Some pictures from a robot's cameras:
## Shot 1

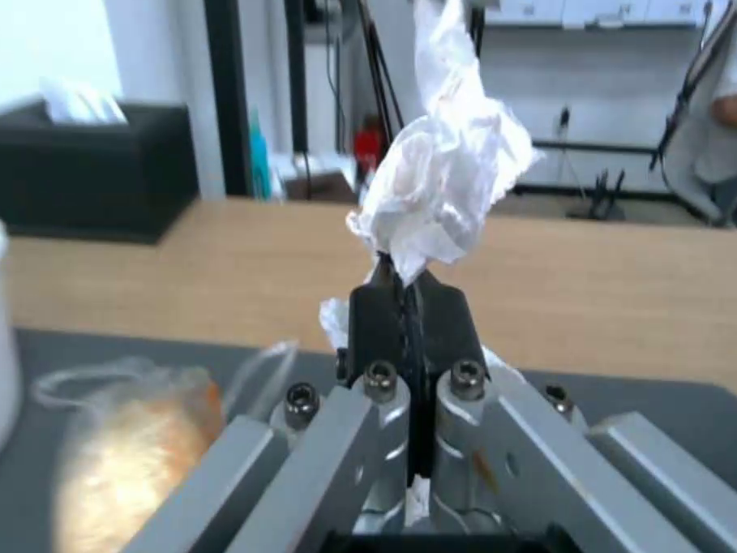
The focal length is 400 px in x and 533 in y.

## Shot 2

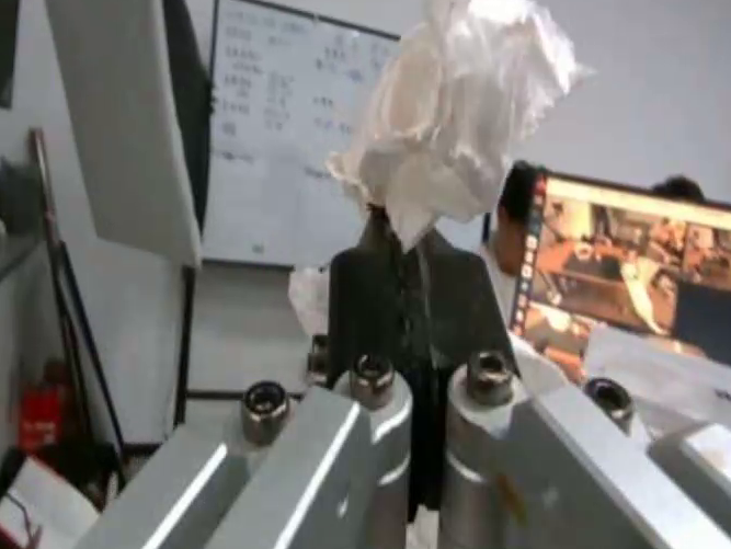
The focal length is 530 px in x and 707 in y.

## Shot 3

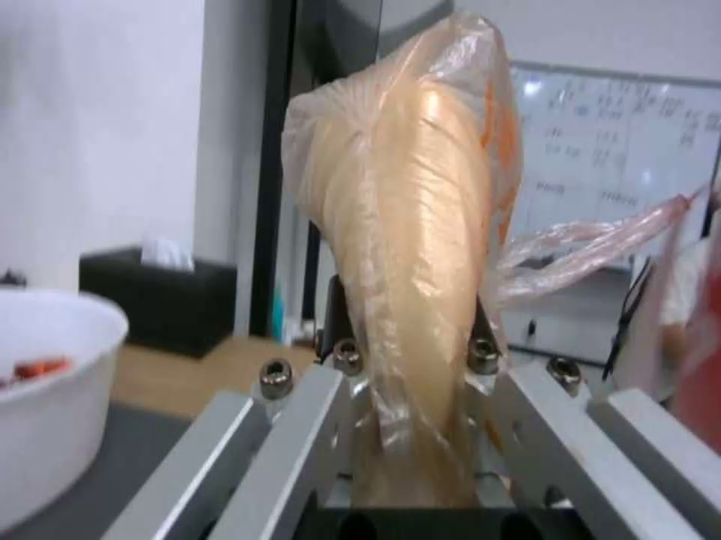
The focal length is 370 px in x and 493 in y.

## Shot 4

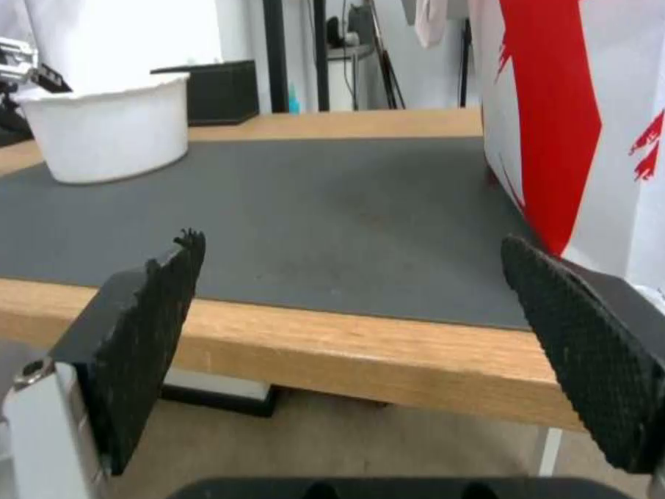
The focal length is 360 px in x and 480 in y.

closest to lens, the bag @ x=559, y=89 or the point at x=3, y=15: The bag @ x=559, y=89.
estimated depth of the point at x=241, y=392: 47.9 in.
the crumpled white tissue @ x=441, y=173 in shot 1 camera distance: 4.6 in.
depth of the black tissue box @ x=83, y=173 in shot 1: 16.7 in.
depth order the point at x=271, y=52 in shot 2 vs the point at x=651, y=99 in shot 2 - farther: The point at x=651, y=99 in shot 2.
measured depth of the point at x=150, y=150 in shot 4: 19.8 in.
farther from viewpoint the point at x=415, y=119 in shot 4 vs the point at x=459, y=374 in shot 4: The point at x=415, y=119 in shot 4.
